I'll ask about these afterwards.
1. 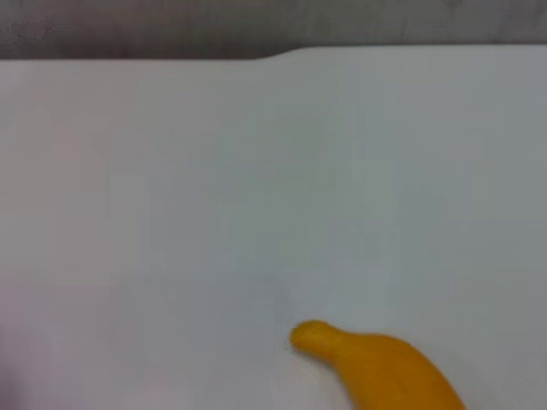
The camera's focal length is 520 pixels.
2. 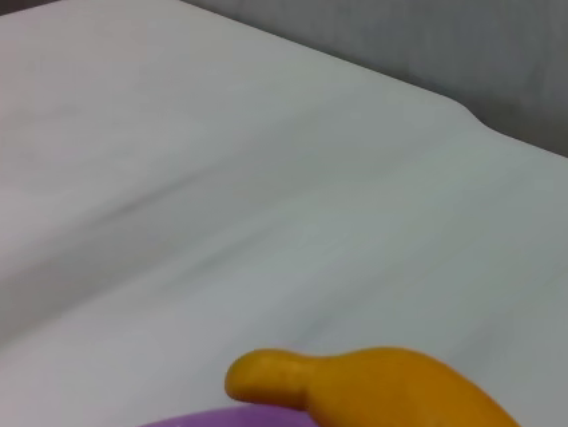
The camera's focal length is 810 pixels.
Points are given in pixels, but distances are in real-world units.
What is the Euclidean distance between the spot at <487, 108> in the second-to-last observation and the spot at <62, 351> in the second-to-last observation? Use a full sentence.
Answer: Between the spot at <487, 108> in the second-to-last observation and the spot at <62, 351> in the second-to-last observation, the distance is 340 millimeters.
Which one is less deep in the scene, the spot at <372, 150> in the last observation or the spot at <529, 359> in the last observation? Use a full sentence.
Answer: Comparing how far the spot at <372, 150> in the last observation and the spot at <529, 359> in the last observation are from the camera, the nearer is the spot at <529, 359> in the last observation.
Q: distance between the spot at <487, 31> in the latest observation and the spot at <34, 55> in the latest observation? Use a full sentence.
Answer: Measured in 3D, the distance from the spot at <487, 31> in the latest observation to the spot at <34, 55> in the latest observation is 358 millimeters.
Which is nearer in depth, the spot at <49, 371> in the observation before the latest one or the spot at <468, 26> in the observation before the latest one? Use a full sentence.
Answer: Between the spot at <49, 371> in the observation before the latest one and the spot at <468, 26> in the observation before the latest one, the one more in the foreground is the spot at <49, 371> in the observation before the latest one.
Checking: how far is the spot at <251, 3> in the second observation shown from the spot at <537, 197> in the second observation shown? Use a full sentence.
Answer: The direct distance between the spot at <251, 3> in the second observation shown and the spot at <537, 197> in the second observation shown works out to 333 millimeters.
